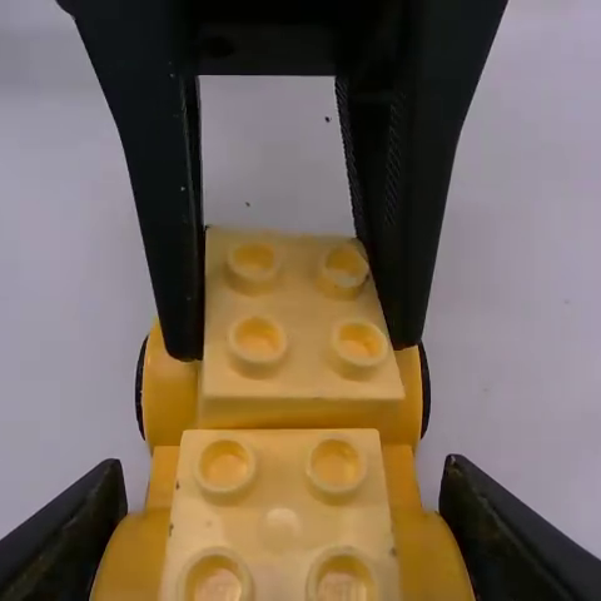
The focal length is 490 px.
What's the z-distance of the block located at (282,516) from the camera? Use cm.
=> 6.8 centimetres
